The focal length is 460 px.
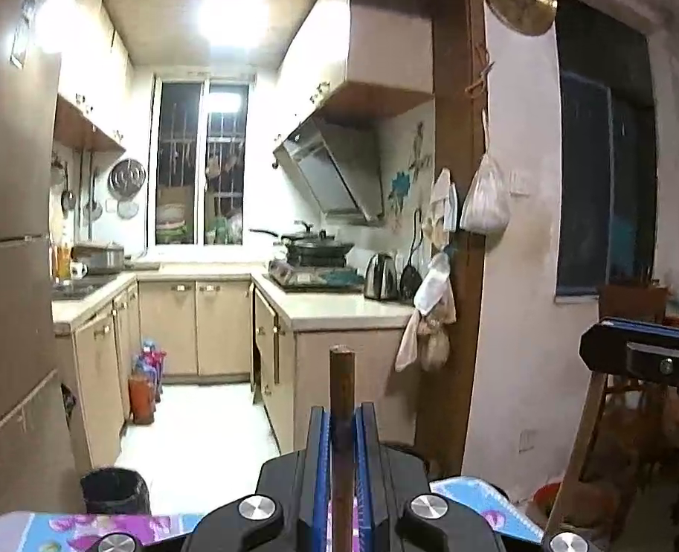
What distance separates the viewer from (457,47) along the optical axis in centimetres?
148.0

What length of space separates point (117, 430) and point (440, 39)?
227.0cm

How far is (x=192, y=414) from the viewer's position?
2.563m

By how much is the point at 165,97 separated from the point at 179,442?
2.528m

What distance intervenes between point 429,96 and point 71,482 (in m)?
1.846

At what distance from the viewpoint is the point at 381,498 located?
0.276 feet

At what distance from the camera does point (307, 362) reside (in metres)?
1.645

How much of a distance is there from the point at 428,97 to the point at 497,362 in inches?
41.84

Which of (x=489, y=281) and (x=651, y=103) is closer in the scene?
(x=489, y=281)

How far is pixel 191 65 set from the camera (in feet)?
10.284

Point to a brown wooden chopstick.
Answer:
(341, 535)

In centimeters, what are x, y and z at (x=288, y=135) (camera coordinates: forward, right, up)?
(266.5, -30.7, 84.5)

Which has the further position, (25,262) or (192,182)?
(192,182)

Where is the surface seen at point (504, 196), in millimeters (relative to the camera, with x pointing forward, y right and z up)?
(1433, 544, 267)

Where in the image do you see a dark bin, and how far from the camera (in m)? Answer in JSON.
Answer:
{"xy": [114, 490], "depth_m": 1.368}

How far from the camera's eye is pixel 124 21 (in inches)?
87.56

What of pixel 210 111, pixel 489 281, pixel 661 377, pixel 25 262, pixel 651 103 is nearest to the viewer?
pixel 661 377

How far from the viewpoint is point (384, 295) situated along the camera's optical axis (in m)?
2.012

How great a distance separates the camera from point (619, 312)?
170.2cm
